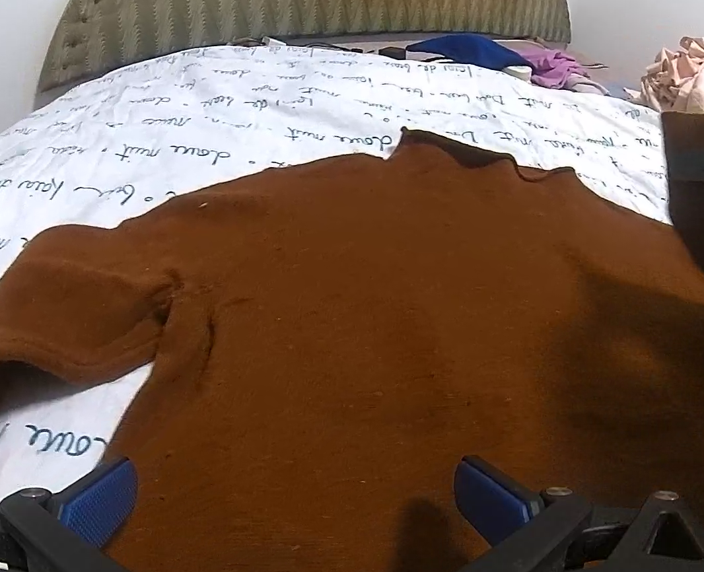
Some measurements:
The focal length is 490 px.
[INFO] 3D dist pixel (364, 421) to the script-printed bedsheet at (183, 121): 34.2 cm.
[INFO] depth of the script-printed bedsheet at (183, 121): 41.2 cm.
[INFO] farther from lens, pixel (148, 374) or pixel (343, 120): Pixel (343, 120).
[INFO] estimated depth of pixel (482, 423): 18.6 cm.
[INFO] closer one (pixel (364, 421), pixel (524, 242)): Pixel (364, 421).
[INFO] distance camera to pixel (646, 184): 44.3 cm.
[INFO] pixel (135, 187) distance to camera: 32.4 cm.
